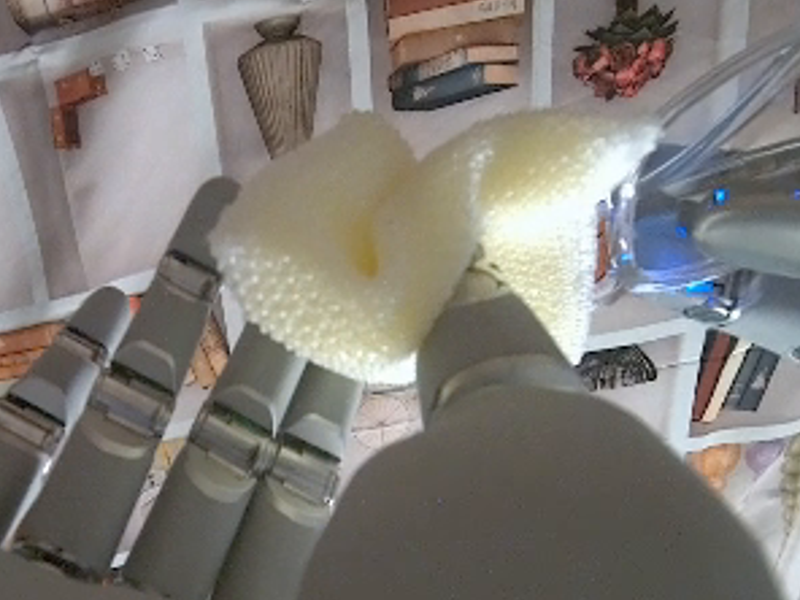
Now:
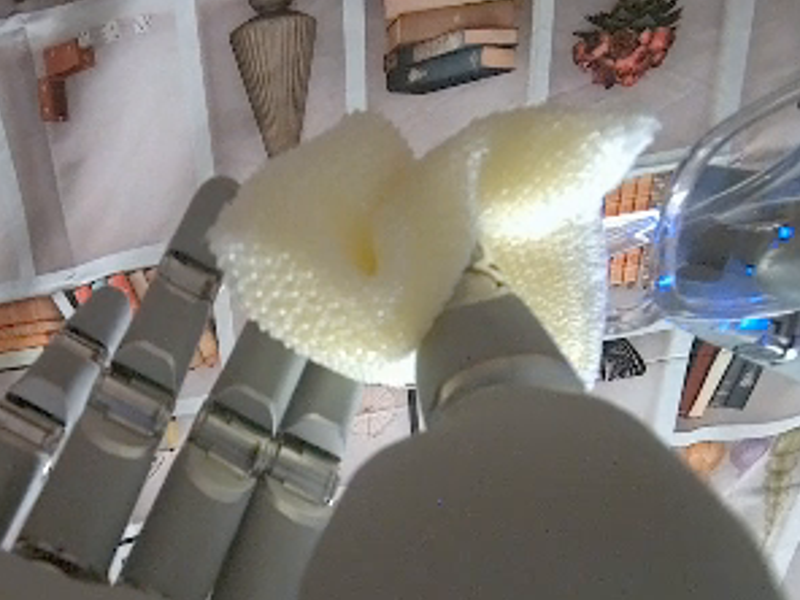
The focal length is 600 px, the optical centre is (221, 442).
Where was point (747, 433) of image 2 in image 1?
[761, 435]
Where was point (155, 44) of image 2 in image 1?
[164, 71]
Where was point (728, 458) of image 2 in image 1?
[743, 460]
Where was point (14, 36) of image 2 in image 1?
[27, 68]
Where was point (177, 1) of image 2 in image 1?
[185, 29]
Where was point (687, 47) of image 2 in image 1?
[685, 57]
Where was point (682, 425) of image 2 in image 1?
[696, 430]
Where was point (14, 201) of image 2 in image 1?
[28, 228]
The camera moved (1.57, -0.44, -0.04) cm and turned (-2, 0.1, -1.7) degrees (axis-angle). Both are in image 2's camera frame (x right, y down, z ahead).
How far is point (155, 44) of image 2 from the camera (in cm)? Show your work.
In image 1: (164, 71)
Lens distortion: small, but non-square pixels can throw off triangulation
Depth by eye ≈ 52.7 cm
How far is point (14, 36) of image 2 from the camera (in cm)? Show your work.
In image 1: (27, 68)
Lens distortion: small, but non-square pixels can throw off triangulation
Depth by eye ≈ 51.9 cm
